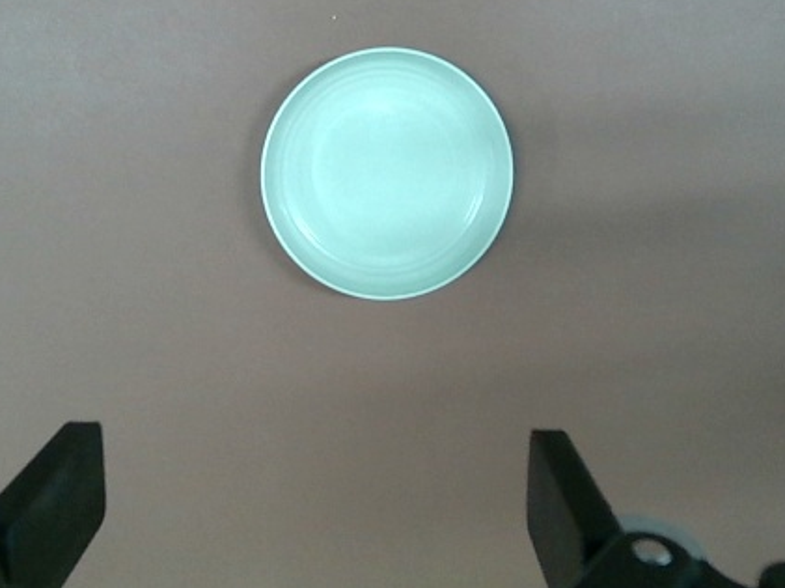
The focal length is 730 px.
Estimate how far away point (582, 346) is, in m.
0.553
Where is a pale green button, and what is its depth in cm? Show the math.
Pixel: (386, 161)
Opposite edges: (261, 174), (511, 174)
Apparent size = 511 - 261 = 250 px
True size: about 17.9 cm
Depth = focal length * true size / apparent size = 730 * 17.9 / 250 = 52.3 cm
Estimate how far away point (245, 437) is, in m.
0.565
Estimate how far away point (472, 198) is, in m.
0.531
